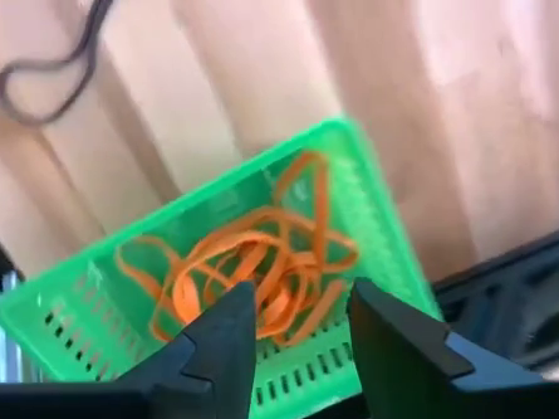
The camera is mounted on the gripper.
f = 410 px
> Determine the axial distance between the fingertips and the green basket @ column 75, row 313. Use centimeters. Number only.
6.4
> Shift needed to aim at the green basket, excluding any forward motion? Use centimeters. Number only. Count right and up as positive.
(-9.9, -4.7)
